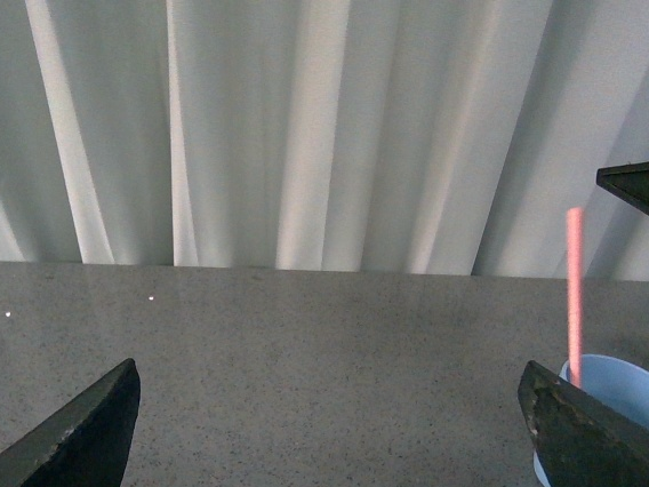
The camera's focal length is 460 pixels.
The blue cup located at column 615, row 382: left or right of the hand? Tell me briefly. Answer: It's right for the blue cup located at column 615, row 382.
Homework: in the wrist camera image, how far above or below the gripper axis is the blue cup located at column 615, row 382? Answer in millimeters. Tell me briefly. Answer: Approximately 175 mm down.
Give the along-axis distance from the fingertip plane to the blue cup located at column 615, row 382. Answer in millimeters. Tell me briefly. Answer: 188 mm in the pointing direction.
